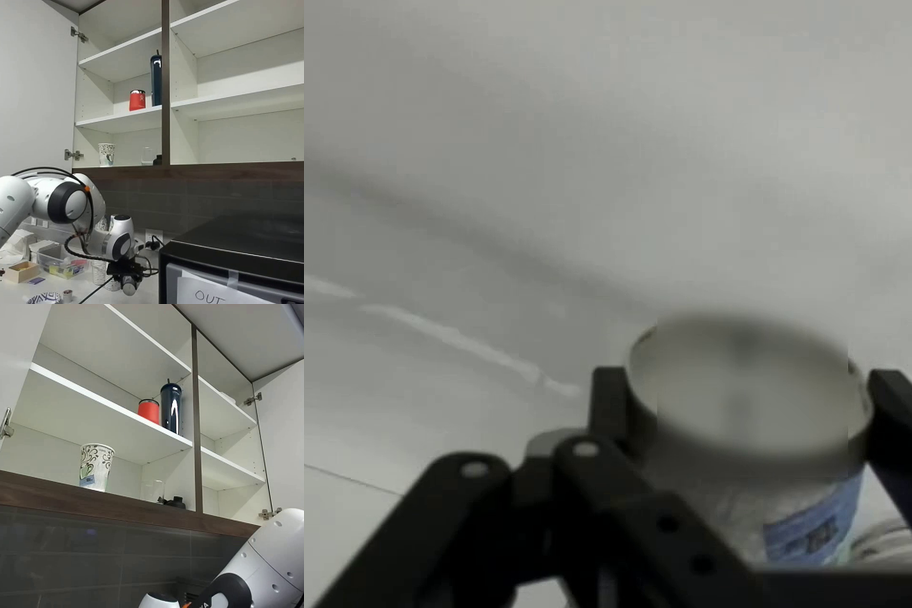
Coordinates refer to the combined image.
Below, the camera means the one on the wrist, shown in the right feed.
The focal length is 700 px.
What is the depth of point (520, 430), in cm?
34.4
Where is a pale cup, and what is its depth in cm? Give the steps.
Location: (725, 506)
Endpoints: (646, 423), (864, 458)
Apparent size = √((864 − 646)² + (458 − 423)²) = 221 px
Physical size ≈ 4.9 cm
Distance from the camera = focal length × physical size ÷ apparent size = 700 × 4.9 ÷ 221 = 15.5 cm
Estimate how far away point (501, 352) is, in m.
0.313
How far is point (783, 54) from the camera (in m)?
0.226
